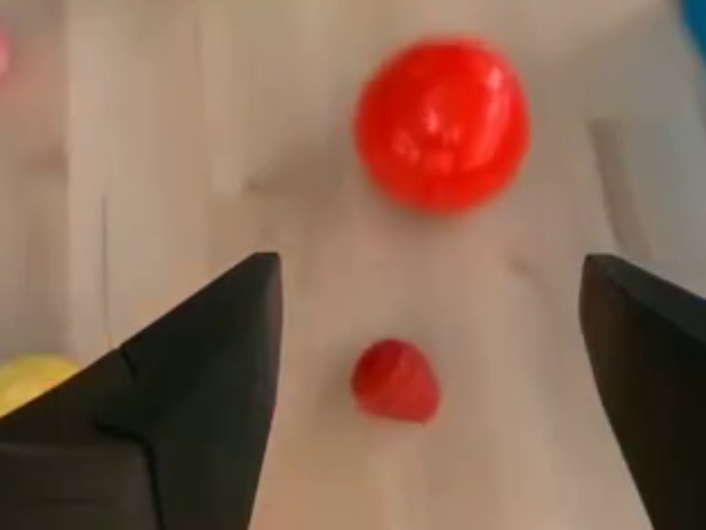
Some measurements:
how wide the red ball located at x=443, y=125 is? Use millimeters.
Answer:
Maybe 51 millimeters.
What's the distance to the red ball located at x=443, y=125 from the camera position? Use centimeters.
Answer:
20.9 centimeters or so.
